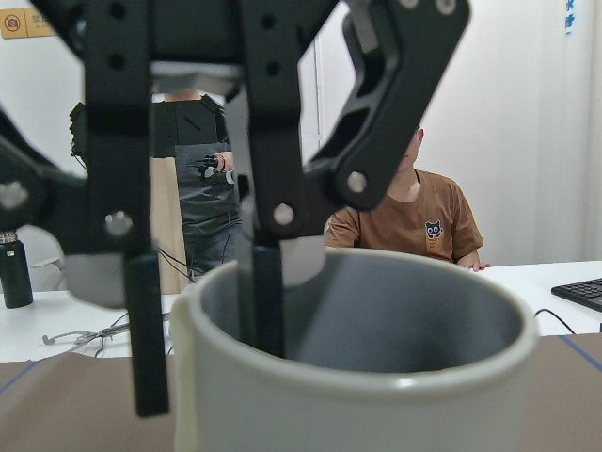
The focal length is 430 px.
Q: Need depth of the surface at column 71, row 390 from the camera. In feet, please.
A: 1.9 feet
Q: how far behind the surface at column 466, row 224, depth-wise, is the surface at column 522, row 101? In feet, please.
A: 2.9 feet
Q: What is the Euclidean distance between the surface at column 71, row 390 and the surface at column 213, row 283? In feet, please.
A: 1.9 feet
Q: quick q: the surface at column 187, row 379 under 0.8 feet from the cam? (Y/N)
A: Y
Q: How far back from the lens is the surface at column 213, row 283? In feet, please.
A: 0.4 feet
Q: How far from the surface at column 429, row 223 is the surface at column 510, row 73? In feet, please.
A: 4.7 feet
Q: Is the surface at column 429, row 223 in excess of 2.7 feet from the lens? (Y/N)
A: Y
